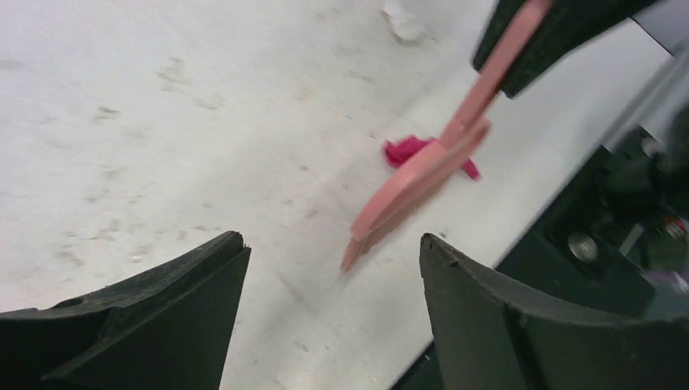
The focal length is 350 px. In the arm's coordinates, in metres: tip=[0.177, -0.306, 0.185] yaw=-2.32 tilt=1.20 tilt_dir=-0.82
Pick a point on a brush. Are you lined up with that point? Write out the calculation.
Brush: pixel (422, 175)
Where the gripper would land if lowered straight down: (304, 276)
Offset right in the picture ≈ 0.053 m
Offset up in the picture ≈ 0.043 m
Picture right, in the arm's axes = (cos(yaw), sin(yaw)) = (cos(-2.32), sin(-2.32)) = (-0.681, -0.732)
Picture up, in the arm's axes = (-sin(yaw), cos(yaw)) = (0.732, -0.681)
Move = offset right · picture right + offset up · picture up = 0.053 · (-0.681, -0.732) + 0.043 · (0.732, -0.681) = (-0.005, -0.068) m
Target = tip + move = (0.177, -0.306) + (-0.005, -0.068) = (0.172, -0.374) m
Distance to move = √((-0.005)² + (-0.068)²) = 0.068 m
Lined up (within 0.02 m)? 0.068 ≥ 0.02, so no
